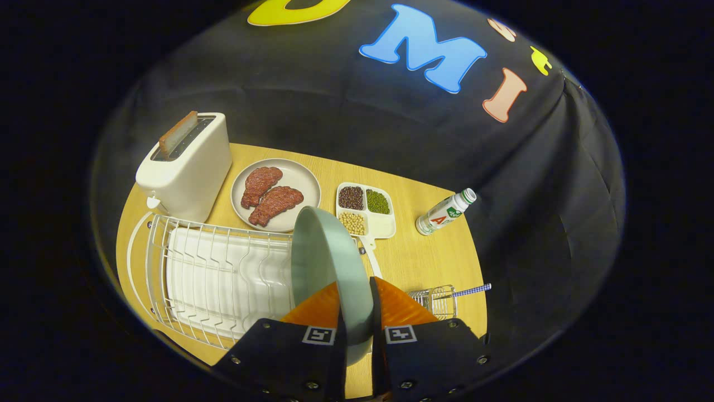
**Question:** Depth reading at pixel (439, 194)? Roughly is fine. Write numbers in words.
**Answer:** Twenty-five inches.

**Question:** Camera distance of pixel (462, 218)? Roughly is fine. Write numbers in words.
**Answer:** Twenty-four inches.

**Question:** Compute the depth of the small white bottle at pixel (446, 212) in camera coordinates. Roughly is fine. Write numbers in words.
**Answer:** Sixteen inches.

